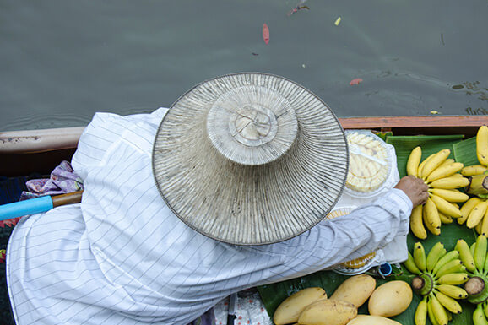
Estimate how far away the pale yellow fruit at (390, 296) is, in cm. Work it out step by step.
Edges: (369, 298), (412, 298)
Actual span ≈ 20.6 cm
Span in pixels = 412 − 369 = 43 px
Focal length ≈ 470 px
Distance = focal length × actual span / span in pixels = 470 × 20.6 / 43 = 225.2 cm
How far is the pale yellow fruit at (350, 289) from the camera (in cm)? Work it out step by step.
Edges: (329, 299), (375, 280)
Actual span ≈ 23.5 cm
Span in pixels = √((375 − 329)² + (299 − 280)²) = 50 px
Distance = focal length × actual span / span in pixels = 470 × 23.5 / 50 = 220.9 cm
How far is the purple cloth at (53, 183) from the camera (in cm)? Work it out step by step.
Edges: (20, 195), (83, 185)
Actual span ≈ 30.5 cm
Span in pixels = √((83 − 20)² + (195 − 185)²) = 64 px
Distance = focal length × actual span / span in pixels = 470 × 30.5 / 64 = 224.0 cm
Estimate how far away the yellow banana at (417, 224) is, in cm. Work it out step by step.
Edges: (418, 205), (423, 239)
Actual span ≈ 17.7 cm
Span in pixels = √((423 − 418)² + (239 − 205)²) = 34 px
Distance = focal length × actual span / span in pixels = 470 × 17.7 / 34 = 244.7 cm
